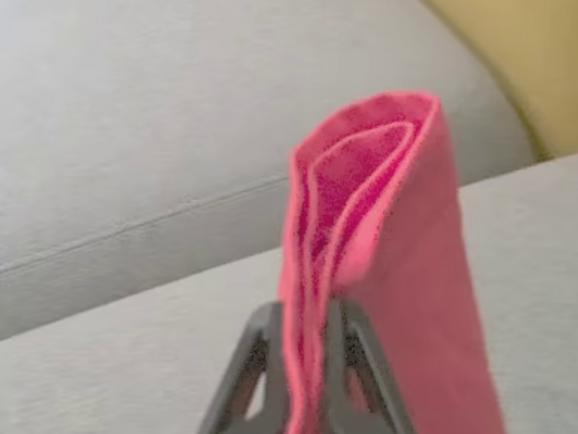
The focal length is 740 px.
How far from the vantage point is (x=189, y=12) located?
2.203ft

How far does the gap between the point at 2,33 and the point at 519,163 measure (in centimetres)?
54.6

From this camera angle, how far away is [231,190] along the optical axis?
48.0 centimetres

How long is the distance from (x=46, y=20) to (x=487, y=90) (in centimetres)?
46.5

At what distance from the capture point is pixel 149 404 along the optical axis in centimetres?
28.8

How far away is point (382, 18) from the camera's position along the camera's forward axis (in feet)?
1.983

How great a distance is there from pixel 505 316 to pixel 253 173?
23.7 cm

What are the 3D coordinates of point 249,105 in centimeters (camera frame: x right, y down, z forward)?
(-2.8, -7.8, 52.3)

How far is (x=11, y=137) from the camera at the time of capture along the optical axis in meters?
0.569

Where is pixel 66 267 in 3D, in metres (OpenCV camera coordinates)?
(-0.145, 0.033, 0.479)

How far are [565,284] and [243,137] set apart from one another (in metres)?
0.266

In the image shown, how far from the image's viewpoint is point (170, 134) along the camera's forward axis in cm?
52.0

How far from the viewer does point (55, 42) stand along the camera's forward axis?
0.690 metres

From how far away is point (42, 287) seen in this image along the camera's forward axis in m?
0.478

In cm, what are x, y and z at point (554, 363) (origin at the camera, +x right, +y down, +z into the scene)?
(9.4, 5.2, 25.7)

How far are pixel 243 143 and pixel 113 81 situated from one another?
6.14 inches

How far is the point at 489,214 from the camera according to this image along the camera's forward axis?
13.61 inches
